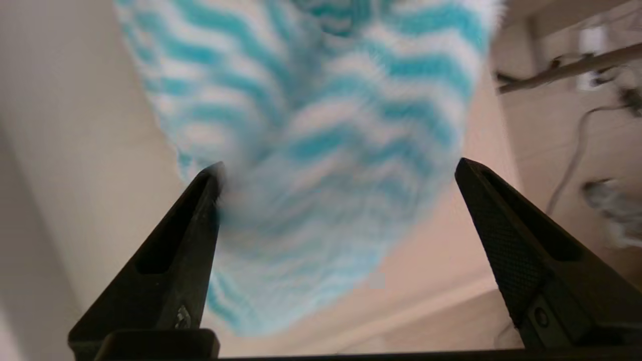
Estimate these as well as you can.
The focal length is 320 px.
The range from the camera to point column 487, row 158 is 28 cm.
